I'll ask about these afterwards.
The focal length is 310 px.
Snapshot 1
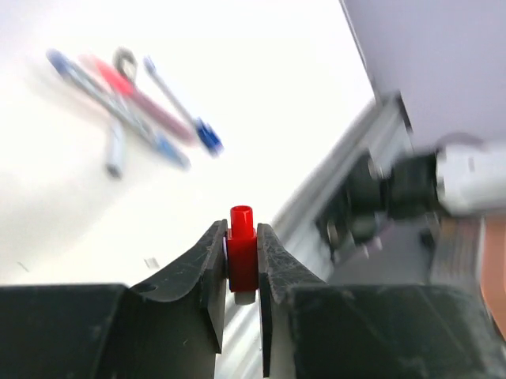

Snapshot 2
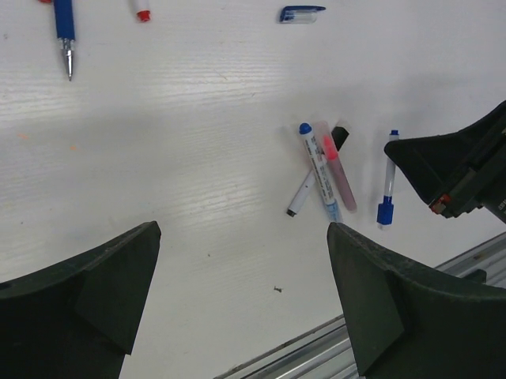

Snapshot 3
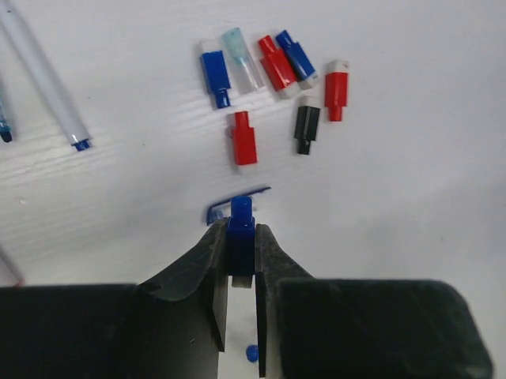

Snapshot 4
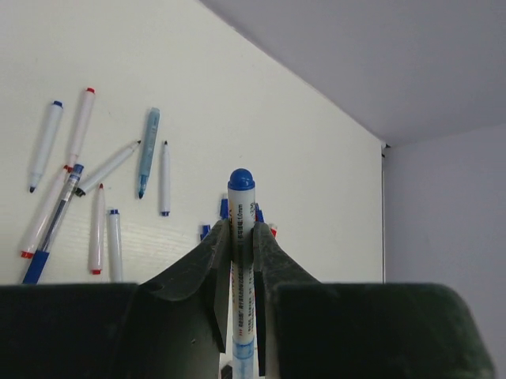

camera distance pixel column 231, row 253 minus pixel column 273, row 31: -34.1 cm
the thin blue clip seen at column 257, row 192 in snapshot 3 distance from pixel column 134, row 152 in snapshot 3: 8.5 cm
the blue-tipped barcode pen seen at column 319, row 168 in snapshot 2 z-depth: 29.3 cm
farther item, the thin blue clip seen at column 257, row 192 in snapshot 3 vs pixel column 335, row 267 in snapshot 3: pixel column 335, row 267 in snapshot 3
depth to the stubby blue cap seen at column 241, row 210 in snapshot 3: 14.7 cm
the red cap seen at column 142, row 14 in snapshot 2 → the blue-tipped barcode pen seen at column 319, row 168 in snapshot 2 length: 18.9 cm
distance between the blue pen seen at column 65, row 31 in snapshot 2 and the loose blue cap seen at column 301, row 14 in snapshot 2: 19.0 cm
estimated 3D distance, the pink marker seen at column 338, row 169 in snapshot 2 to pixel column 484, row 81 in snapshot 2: 29.6 cm
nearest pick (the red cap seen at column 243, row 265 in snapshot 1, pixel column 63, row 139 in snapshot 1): the red cap seen at column 243, row 265 in snapshot 1
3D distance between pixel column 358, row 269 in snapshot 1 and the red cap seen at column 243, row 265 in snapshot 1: 43.7 cm
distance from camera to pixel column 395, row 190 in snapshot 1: 40.3 cm
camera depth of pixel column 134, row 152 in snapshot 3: 18.5 cm
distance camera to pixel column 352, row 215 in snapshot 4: 64.2 cm
